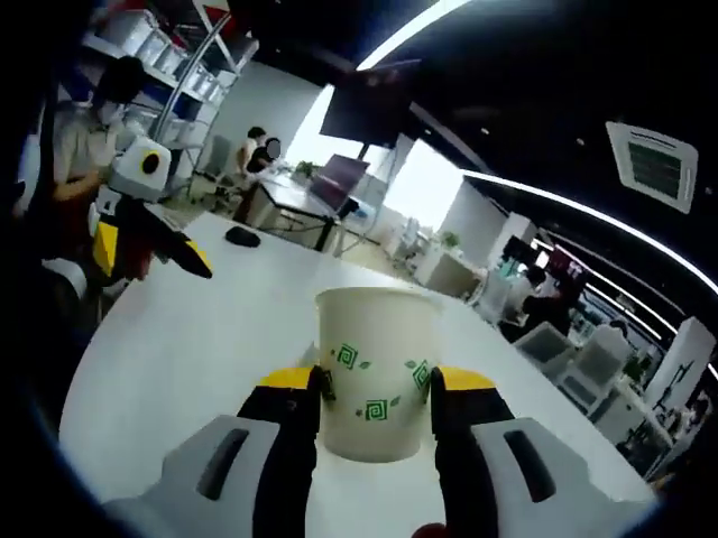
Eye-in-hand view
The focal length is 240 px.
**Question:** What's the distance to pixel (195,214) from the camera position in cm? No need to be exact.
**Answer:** 227

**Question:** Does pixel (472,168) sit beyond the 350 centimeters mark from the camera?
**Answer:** Yes.

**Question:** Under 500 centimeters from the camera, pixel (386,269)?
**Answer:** Yes.

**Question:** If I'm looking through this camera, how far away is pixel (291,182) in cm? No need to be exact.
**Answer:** 271

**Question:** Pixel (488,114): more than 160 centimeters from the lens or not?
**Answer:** Yes.

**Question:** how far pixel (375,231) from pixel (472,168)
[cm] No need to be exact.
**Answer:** 286

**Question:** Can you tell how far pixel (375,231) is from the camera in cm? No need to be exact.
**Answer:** 526

